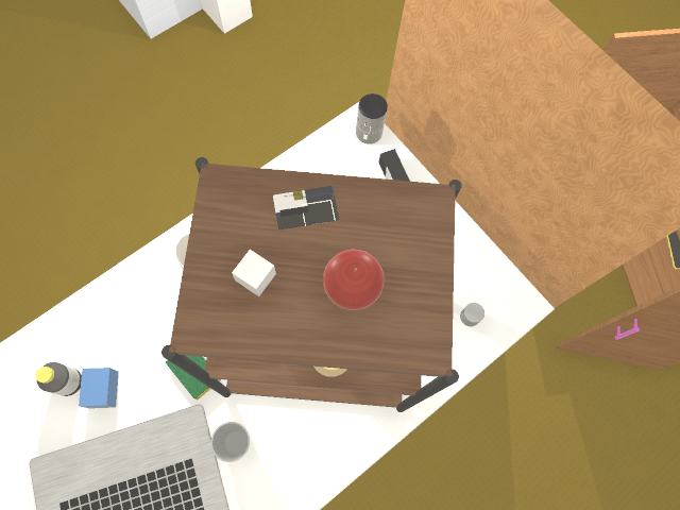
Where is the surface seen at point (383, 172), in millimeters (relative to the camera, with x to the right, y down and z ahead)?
(103, -198, 1434)

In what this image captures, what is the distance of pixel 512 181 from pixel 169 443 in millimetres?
932

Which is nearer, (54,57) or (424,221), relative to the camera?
(424,221)

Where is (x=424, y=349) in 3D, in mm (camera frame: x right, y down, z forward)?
(111, 123, 783)

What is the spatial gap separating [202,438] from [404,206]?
68.2 centimetres

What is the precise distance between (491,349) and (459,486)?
0.779m

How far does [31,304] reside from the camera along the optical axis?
2022 mm

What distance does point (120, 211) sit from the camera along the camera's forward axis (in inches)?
84.27

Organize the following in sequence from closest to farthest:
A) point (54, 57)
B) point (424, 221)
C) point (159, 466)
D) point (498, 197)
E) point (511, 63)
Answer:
point (424, 221)
point (511, 63)
point (159, 466)
point (498, 197)
point (54, 57)

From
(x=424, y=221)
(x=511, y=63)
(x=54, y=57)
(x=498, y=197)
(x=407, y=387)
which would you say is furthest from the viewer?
(x=54, y=57)

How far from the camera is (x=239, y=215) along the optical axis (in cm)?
83.5

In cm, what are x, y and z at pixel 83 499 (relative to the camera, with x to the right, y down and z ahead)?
(-50.2, 47.9, 116.8)

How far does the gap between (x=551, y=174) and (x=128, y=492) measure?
1061 mm

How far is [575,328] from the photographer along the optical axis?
2.058m

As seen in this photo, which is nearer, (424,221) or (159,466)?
(424,221)

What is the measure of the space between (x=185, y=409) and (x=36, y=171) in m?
1.384

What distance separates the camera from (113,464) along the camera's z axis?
119.1 centimetres

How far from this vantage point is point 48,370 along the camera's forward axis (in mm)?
1141

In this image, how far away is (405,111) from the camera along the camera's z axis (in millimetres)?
1576

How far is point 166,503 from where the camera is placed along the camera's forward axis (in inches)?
46.10

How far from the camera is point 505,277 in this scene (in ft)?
4.457

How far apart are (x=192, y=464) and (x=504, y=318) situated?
72.9 centimetres

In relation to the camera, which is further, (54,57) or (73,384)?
(54,57)
